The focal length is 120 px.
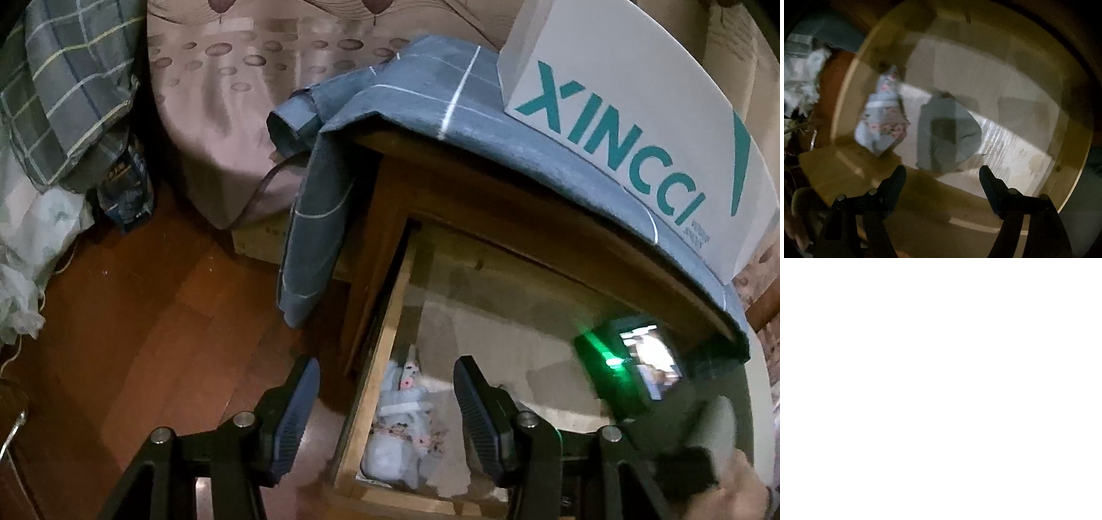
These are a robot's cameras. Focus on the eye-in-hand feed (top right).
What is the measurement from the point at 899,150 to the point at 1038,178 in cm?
23.7

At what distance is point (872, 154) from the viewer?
0.552 ft

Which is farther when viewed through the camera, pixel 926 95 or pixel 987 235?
pixel 926 95

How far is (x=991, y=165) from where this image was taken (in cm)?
16.4

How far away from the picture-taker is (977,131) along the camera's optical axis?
0.465ft

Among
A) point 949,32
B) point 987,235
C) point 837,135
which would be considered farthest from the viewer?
point 949,32

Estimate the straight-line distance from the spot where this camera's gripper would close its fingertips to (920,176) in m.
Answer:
0.063

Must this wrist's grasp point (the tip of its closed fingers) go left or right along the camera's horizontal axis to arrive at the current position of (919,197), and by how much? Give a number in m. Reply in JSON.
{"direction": "left", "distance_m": 0.030}

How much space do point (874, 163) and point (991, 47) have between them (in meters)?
0.247

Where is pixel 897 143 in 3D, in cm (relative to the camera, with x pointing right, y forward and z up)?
(-6.9, 17.6, -1.4)

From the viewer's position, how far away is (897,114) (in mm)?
160

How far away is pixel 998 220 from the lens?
0.128 m

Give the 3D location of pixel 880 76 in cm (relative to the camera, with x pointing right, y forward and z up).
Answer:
(-10.0, 16.2, 9.4)

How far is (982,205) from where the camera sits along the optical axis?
0.155 m

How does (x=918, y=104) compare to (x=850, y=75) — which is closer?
(x=850, y=75)

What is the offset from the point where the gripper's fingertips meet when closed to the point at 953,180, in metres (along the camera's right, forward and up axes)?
(0.014, 0.042, -0.031)

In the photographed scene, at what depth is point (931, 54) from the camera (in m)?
0.157

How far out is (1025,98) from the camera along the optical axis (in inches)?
5.88

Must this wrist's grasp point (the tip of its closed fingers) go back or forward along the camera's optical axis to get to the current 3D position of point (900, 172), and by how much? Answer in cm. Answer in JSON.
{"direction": "back", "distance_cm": 3.6}

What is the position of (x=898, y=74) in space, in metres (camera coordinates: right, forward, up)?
(-0.069, 0.164, 0.092)

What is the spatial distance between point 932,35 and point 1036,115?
0.697 feet

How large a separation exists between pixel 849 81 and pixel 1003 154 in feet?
0.764

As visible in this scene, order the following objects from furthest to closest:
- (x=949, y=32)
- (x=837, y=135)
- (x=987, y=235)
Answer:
1. (x=949, y=32)
2. (x=837, y=135)
3. (x=987, y=235)

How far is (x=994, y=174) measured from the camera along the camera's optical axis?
0.165m

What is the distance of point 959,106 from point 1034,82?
0.137 metres

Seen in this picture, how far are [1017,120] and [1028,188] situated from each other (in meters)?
0.121
